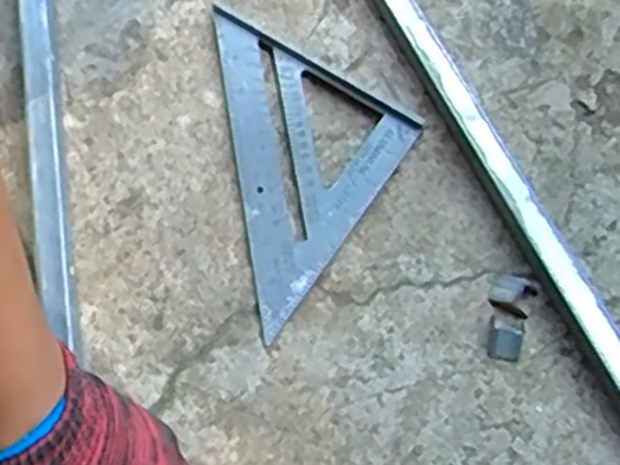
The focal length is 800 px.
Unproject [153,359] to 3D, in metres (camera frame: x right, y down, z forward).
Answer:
(-0.098, 0.080, 0.502)

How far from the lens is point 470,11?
58.0cm

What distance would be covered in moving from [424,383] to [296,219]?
0.135m

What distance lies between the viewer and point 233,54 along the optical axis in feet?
1.860

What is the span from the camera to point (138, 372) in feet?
1.638

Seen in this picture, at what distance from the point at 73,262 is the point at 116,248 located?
1.14 inches

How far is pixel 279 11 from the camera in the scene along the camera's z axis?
1.931 feet

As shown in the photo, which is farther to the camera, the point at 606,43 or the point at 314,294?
the point at 606,43

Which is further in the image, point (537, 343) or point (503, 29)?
point (503, 29)

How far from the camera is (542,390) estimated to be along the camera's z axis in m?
0.479

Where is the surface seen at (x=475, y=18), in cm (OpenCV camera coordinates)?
(12.1, -15.6, 57.8)

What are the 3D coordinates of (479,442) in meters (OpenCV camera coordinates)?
(0.101, 0.124, 0.470)

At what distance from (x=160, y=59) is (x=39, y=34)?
8.7 cm

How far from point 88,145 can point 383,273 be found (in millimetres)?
224

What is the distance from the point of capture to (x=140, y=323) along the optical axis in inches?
20.08

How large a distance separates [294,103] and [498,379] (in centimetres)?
22.9

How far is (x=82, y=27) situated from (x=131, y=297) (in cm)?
21.5

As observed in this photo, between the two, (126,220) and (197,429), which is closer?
(197,429)

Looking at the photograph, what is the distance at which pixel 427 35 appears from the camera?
54.6cm

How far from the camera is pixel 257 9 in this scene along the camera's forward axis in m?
0.588

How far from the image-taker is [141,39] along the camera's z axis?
1.921 feet
